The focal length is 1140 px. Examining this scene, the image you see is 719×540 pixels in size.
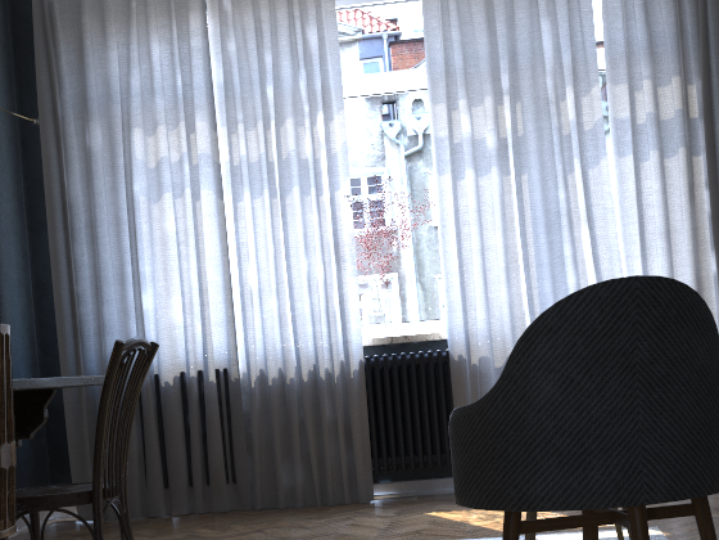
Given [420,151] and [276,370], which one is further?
[420,151]

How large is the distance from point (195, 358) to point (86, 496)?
2.78 meters

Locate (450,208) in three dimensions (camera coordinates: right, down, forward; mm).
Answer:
(457, -304, 5767)

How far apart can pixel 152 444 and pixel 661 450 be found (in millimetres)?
4055

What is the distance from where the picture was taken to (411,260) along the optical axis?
20.3 feet

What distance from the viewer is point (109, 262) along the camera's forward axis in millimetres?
6029

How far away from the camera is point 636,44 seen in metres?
5.67

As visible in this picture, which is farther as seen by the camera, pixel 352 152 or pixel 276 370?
pixel 352 152

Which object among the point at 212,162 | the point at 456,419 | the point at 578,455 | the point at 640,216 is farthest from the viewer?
the point at 212,162

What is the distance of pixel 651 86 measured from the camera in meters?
5.68

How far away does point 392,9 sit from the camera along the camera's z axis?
20.7 ft

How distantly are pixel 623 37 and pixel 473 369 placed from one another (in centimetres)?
180

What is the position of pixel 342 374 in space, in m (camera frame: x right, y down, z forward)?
(-0.09, 0.53, 5.80)

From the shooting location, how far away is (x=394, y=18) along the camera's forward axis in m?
6.29

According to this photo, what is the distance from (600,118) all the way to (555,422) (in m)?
3.70

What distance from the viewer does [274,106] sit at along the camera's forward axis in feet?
19.4

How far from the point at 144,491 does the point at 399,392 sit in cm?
144

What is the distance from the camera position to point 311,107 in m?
5.86

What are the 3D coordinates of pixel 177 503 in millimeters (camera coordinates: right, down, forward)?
(-941, 1206, 5846)

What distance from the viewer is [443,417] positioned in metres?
5.72

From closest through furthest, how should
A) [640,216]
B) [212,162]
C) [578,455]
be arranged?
[578,455], [640,216], [212,162]

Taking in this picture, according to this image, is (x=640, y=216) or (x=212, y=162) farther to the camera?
(x=212, y=162)

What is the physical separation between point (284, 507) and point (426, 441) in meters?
0.80
